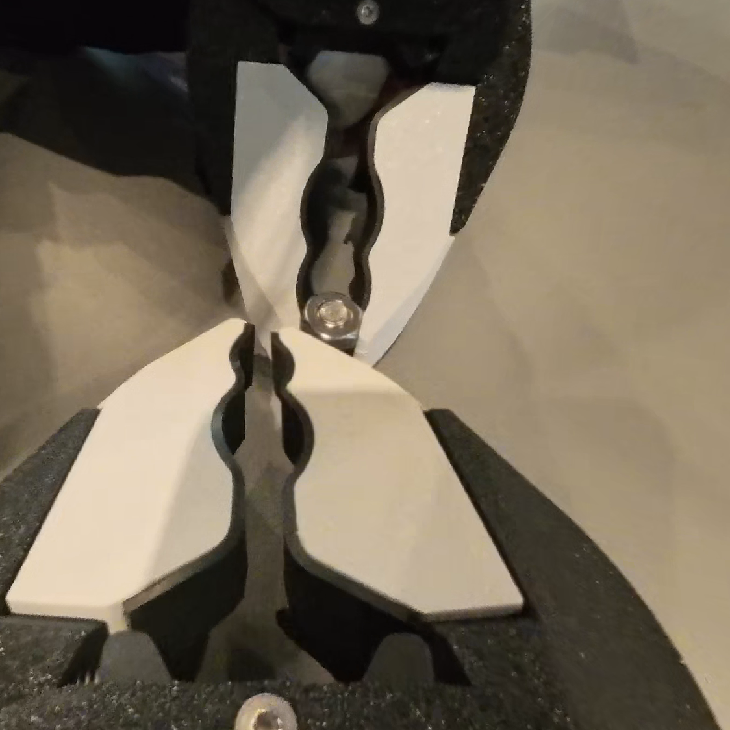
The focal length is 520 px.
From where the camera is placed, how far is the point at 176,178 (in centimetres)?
21.6

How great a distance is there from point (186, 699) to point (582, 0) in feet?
1.458

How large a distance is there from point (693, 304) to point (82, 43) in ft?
0.972

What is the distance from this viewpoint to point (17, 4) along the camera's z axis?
0.682 feet

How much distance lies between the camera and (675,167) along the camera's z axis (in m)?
0.292

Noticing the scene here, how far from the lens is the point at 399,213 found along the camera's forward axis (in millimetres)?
159

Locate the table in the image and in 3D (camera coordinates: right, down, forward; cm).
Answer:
[655,285], at (11.5, -3.3, 24.4)

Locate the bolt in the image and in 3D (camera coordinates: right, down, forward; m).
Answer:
(330, 312), at (-0.012, -0.015, 0.152)

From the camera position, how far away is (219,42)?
13.7cm

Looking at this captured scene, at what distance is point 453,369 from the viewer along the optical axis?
198 millimetres

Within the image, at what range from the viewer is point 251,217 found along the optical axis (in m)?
0.150

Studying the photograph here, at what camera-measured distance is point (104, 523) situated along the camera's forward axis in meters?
0.067

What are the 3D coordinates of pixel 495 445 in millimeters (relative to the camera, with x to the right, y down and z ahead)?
(41, 27, 186)

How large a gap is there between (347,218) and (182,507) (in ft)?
0.578

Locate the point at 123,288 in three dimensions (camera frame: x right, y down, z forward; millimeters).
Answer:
(-91, -29, 182)
